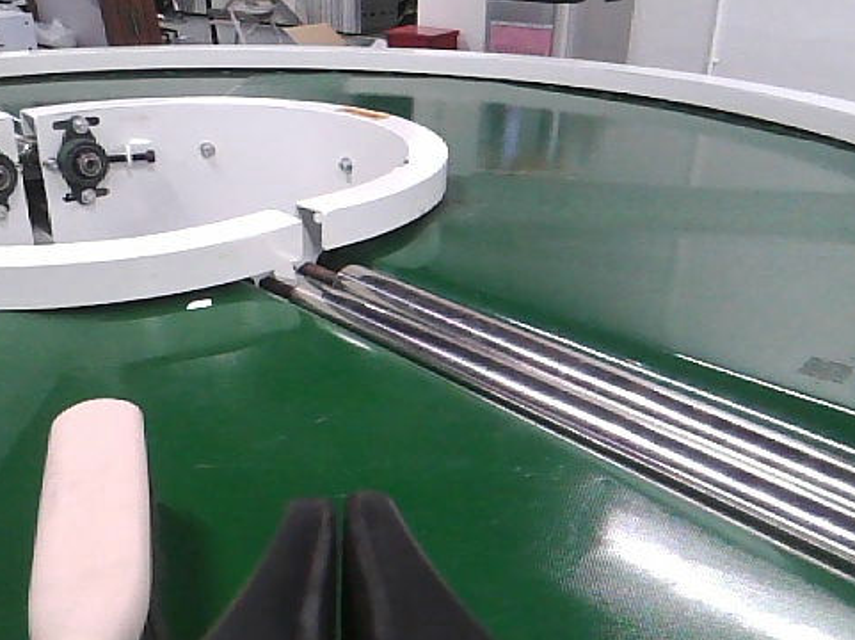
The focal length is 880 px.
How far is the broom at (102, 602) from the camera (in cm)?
27.6
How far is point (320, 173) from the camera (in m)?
1.070
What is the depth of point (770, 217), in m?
0.787
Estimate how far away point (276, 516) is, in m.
0.394
